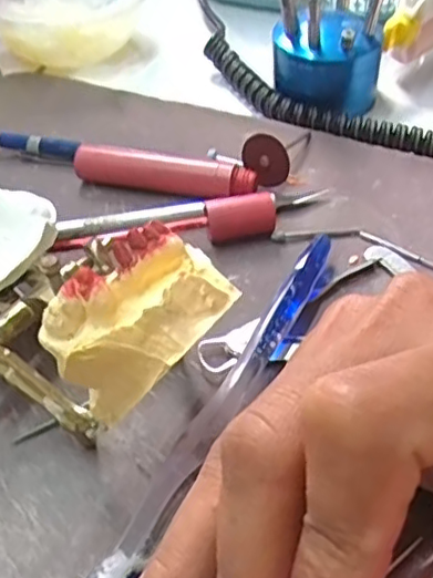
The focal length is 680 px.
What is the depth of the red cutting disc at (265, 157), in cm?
32.2
